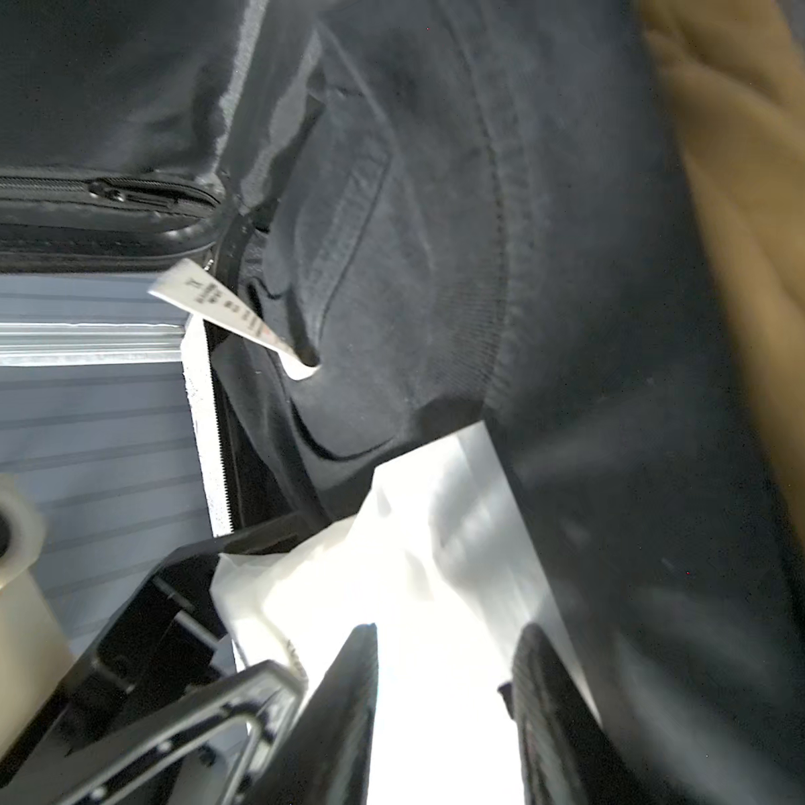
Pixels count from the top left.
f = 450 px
**From the camera's view, which way would the zipper at pixel [128, 194] have to be slid to move it toward the gripper, left or right?
(a) right
(b) left**
a

**Nudging the zipper at pixel [128, 194] so it sits further from the image's vertical centre line means moving it which way, right or left?
(a) right
(b) left**
b

